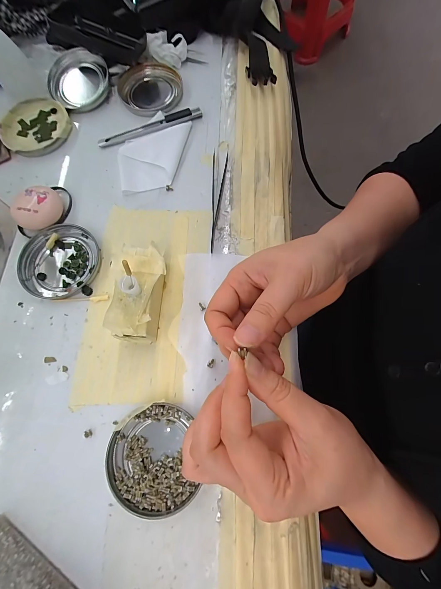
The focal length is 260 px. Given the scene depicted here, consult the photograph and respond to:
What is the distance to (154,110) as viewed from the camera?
1.032 feet

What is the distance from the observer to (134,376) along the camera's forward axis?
0.762 ft

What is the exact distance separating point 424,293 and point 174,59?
0.39 m

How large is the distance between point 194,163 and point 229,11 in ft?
0.66

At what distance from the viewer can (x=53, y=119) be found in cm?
32.0

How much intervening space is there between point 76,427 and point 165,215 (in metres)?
0.22

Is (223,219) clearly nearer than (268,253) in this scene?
No

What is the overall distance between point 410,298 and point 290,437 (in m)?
0.14

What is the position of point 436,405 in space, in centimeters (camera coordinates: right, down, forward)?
(13.8, 7.1, 16.6)

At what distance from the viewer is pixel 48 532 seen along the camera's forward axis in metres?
0.20

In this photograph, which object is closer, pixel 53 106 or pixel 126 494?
pixel 126 494

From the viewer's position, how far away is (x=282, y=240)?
0.27 metres

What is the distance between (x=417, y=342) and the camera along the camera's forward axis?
0.601 feet

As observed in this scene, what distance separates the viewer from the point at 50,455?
8.54 inches

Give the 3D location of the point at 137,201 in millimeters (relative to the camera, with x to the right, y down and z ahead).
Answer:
(-92, -103, 288)

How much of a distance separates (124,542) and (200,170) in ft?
1.14

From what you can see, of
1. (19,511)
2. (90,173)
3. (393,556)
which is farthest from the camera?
(90,173)

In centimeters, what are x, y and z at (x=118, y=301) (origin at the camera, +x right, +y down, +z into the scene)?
(-8.7, 0.6, 22.1)

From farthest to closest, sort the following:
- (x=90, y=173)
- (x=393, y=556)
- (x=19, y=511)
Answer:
(x=90, y=173)
(x=19, y=511)
(x=393, y=556)

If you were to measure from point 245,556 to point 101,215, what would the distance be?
32.7 cm

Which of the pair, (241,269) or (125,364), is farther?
(125,364)

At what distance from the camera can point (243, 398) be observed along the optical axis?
142 mm

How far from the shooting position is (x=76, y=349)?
0.24m
